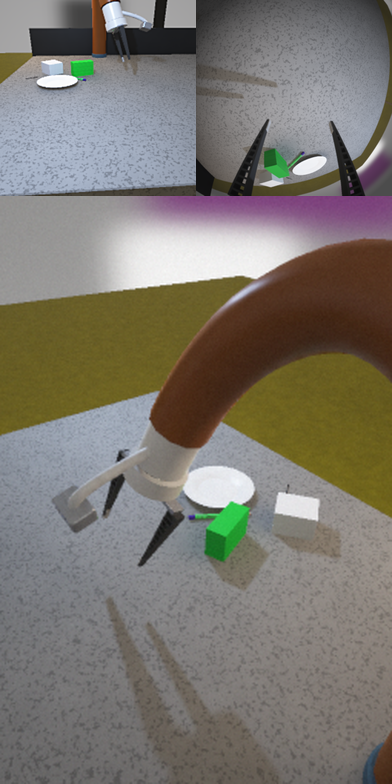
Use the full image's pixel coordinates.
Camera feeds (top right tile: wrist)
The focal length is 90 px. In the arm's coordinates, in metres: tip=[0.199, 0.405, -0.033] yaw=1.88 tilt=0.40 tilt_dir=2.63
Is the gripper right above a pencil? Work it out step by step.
Pencil: at (296, 159)
Where the gripper would land: (291, 106)
Error right in the picture ≈ 0.011 m
Error up in the picture ≈ -0.193 m
Picture right, in the arm's axes = (cos(yaw), sin(yaw)) = (cos(1.88), sin(1.88)) = (-0.304, 0.953)
Picture up, in the arm's axes = (-sin(yaw), cos(yaw)) = (-0.953, -0.304)
Move = error right * picture right + error up * picture up = 0.011 * (-0.304, 0.953) + (-0.193) * (-0.953, -0.304) = (0.181, 0.069) m
New position = tip + move = (0.199, 0.405) + (0.181, 0.069) = (0.380, 0.474) m
Length of the move = sqrt(0.181^2 + 0.069^2) = 0.194 m
Lined up (within 0.02 m)? 0.194 >= 0.02, so no
